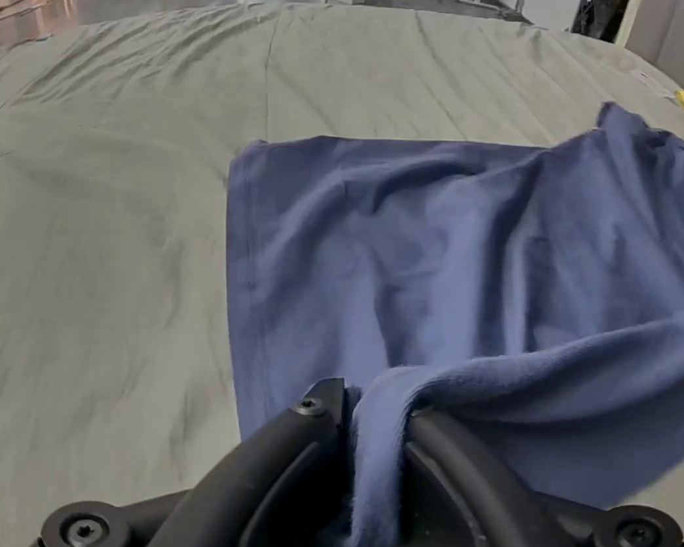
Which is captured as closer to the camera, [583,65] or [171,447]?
[171,447]

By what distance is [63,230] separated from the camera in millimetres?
261

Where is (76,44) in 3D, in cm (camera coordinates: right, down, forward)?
(-58.3, -46.2, 56.3)

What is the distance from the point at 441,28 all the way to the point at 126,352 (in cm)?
79.8

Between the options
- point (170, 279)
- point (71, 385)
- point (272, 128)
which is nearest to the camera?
point (71, 385)

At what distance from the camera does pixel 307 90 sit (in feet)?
1.371

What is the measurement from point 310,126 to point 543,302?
0.280 metres

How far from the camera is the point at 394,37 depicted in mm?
584

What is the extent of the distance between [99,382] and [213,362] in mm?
76

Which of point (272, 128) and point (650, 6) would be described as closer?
point (272, 128)

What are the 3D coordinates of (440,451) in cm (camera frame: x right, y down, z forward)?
(2.1, 4.0, 7.5)

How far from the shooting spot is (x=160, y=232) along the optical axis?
26.7cm

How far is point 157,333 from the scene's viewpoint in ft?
0.717

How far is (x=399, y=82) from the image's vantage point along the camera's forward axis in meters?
0.453

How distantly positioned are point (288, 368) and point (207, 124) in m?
0.286

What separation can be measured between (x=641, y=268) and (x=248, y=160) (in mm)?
361

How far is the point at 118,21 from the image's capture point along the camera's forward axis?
0.656 meters

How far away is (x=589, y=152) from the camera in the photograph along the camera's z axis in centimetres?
35.3

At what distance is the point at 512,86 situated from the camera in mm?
488

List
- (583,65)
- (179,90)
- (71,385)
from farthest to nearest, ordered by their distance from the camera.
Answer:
(583,65), (179,90), (71,385)

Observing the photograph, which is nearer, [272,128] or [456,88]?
[272,128]

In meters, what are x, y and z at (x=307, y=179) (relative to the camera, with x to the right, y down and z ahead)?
(-0.028, -0.074, 0.291)

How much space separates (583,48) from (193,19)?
98.1 centimetres
